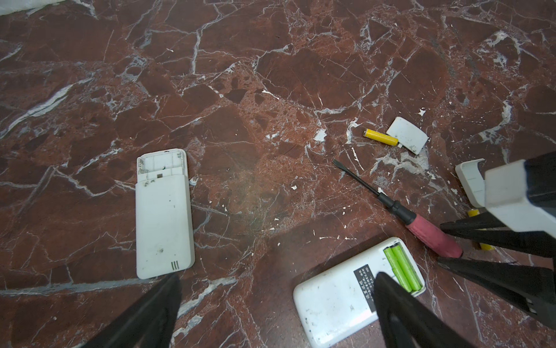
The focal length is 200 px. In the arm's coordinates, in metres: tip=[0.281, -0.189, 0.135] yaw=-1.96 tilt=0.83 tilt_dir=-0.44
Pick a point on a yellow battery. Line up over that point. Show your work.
Yellow battery: at (371, 134)
Where the gripper would land: (269, 267)
Gap right in the picture: about 0.135 m
Gap up in the picture: about 0.150 m
Picture right, in the arm's axes = (cos(yaw), sin(yaw)) = (cos(-1.96), sin(-1.96)) = (-0.379, -0.925)
Picture up, in the arm's axes = (-sin(yaw), cos(yaw)) = (0.925, -0.379)
Move = gap right * picture right + gap up * picture up = 0.135 * (-0.379, -0.925) + 0.150 * (0.925, -0.379) = (0.088, -0.182) m
New position = tip + move = (0.281, -0.189) + (0.088, -0.182) = (0.369, -0.371) m
Length of the move = sqrt(0.088^2 + (-0.182)^2) = 0.202 m
Lined up already (within 0.02 m)? 0.202 >= 0.02, so no
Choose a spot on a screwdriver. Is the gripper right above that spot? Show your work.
Screwdriver: at (441, 242)
Where the gripper would land: (269, 267)
Gap right in the picture: about 0.186 m
Gap up in the picture: about 0.022 m
Picture right, in the arm's axes = (cos(yaw), sin(yaw)) = (cos(-1.96), sin(-1.96)) = (-0.379, -0.925)
Picture up, in the arm's axes = (-sin(yaw), cos(yaw)) = (0.925, -0.379)
Move = gap right * picture right + gap up * picture up = 0.186 * (-0.379, -0.925) + 0.022 * (0.925, -0.379) = (-0.050, -0.180) m
New position = tip + move = (0.281, -0.189) + (-0.050, -0.180) = (0.231, -0.369) m
Length of the move = sqrt((-0.050)^2 + (-0.180)^2) = 0.187 m
Lined up (within 0.02 m)? 0.187 >= 0.02, so no
